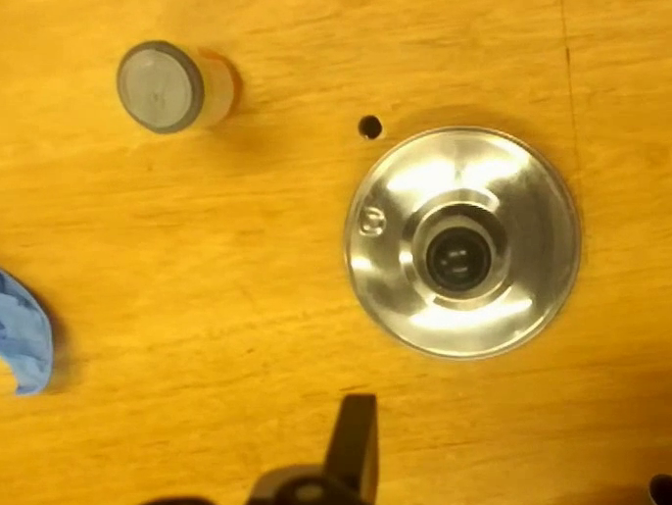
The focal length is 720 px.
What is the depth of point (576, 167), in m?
0.28
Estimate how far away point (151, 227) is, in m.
0.30
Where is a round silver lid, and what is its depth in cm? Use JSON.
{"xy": [462, 216], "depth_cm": 27.4}
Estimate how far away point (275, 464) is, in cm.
33.1
